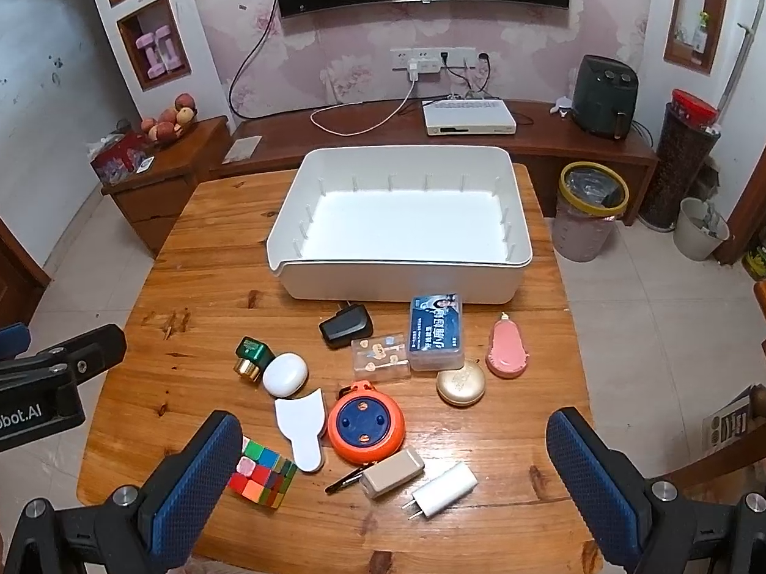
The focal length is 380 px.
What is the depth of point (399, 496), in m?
0.337
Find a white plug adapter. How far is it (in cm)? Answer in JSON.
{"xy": [445, 488], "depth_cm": 29.8}
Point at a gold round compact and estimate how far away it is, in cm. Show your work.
Location: (461, 386)
Opposite edges: (440, 396), (485, 375)
Span in the image = sqrt((485 - 440)^2 + (396 - 375)^2) = 50 px
Physical span: about 5.2 cm
Depth = focal length * physical span / span in the image = 380 * 5.2 / 50 = 39.5 cm
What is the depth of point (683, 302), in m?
1.154
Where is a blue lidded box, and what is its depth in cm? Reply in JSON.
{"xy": [436, 333], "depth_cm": 39.2}
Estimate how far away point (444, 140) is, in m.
1.183
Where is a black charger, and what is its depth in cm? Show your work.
Location: (345, 327)
Opposite edges: (322, 337), (369, 315)
Span in the image = sqrt((369 - 322)^2 + (337 - 315)^2) = 52 px
Physical span: about 6.0 cm
Depth = focal length * physical span / span in the image = 380 * 6.0 / 52 = 43.8 cm
